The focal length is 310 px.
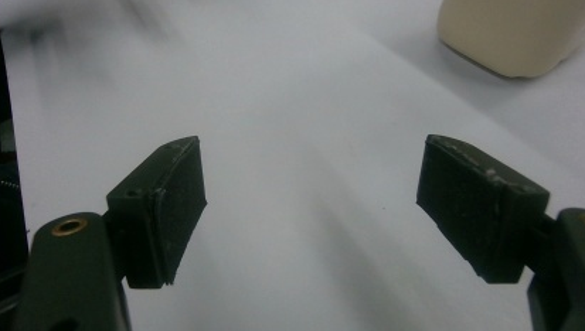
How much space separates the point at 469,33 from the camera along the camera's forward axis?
202 millimetres

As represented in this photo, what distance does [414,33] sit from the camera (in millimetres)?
243

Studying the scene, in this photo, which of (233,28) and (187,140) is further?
(233,28)

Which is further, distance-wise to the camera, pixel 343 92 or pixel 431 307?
pixel 343 92

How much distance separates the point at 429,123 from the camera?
7.62 inches

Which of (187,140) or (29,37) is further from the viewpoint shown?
(29,37)

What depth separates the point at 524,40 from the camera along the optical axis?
0.179 metres

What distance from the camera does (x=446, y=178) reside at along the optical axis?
9.0 centimetres

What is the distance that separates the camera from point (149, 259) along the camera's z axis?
0.237ft

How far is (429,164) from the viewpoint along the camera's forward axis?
0.097 m

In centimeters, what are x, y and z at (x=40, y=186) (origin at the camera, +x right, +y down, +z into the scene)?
(-17.9, 1.5, 21.5)

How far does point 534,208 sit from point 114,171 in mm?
228

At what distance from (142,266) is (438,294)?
0.420 ft

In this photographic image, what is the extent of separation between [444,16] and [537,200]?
186 millimetres

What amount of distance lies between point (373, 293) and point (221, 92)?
0.177 m

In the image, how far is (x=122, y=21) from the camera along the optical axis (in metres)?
0.323

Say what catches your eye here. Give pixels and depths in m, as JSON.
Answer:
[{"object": "cup", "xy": [512, 33], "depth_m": 0.181}]

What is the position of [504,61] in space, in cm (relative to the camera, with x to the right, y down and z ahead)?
(13.4, -6.6, 19.4)
